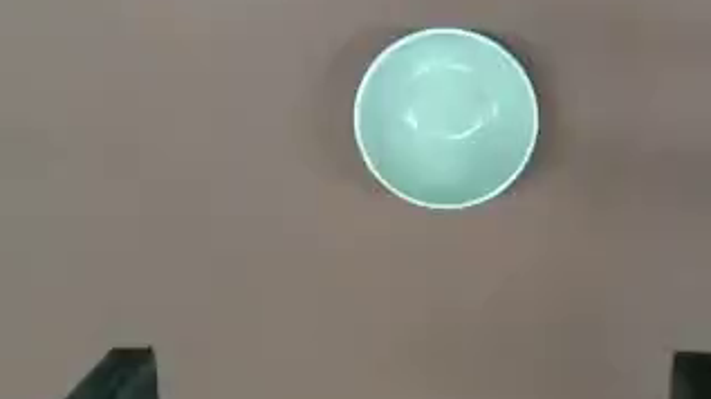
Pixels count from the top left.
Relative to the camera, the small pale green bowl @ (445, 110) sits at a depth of 24 in.
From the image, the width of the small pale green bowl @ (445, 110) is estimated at 5 in.
